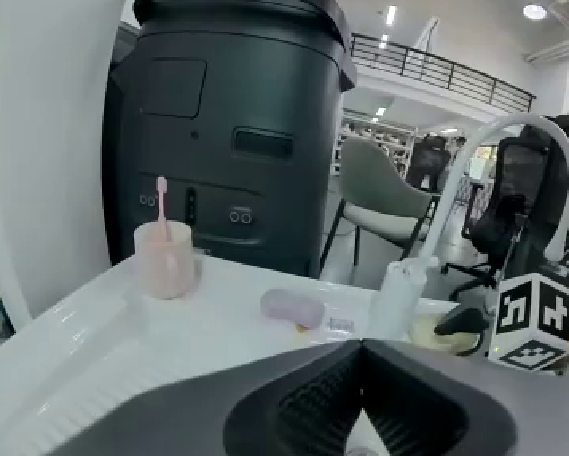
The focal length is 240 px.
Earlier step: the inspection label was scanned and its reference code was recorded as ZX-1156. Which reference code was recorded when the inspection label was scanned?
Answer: The recorded reference code was ZX-1156.
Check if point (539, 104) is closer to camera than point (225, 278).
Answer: No.
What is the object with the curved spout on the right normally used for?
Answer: Dispensing water.
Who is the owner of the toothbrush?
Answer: The photo does not show who owns the toothbrush.
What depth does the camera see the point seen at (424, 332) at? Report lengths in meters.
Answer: 0.31 meters.
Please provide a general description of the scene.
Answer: A glossy white surface in the foreground holds a pink cup containing a toothbrush, a pale purple object and a white faucet with a curved spout. A large dark container stands behind it, with chairs and an upper level with a railing in the background. Part of a dark gripper and a cube bearing black-and-white markers are visible near the bottom and right of the view.
